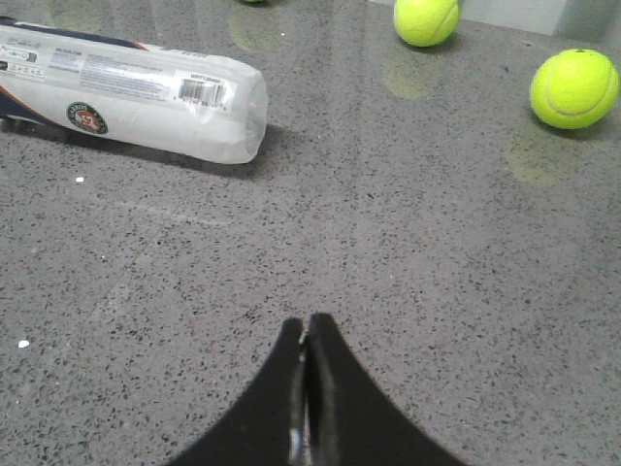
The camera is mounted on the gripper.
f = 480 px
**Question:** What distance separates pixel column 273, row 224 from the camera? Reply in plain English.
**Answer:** It's about 33 centimeters away.

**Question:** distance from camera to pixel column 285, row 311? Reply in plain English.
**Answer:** That's 28 centimeters.

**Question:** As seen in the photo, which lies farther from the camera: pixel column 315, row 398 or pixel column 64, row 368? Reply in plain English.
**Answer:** That would be pixel column 64, row 368.

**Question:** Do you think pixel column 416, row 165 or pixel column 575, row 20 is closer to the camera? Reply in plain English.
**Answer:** Pixel column 416, row 165 is closest.

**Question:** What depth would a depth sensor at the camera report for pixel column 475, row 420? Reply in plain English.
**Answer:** Maybe 24 centimeters.

